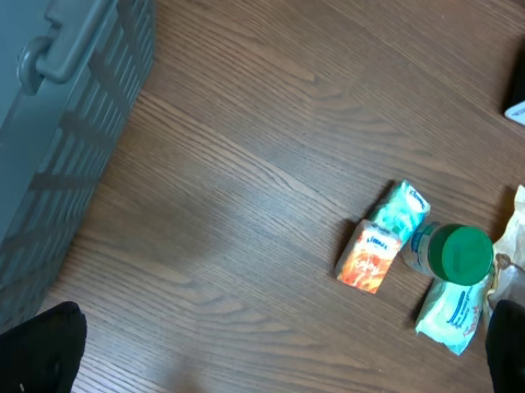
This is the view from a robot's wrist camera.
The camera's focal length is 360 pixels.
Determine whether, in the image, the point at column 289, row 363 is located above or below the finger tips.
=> Below
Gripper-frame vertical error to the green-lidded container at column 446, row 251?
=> Down by 145 mm
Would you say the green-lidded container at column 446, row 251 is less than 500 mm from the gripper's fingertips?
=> Yes
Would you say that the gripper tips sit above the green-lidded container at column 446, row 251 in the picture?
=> No
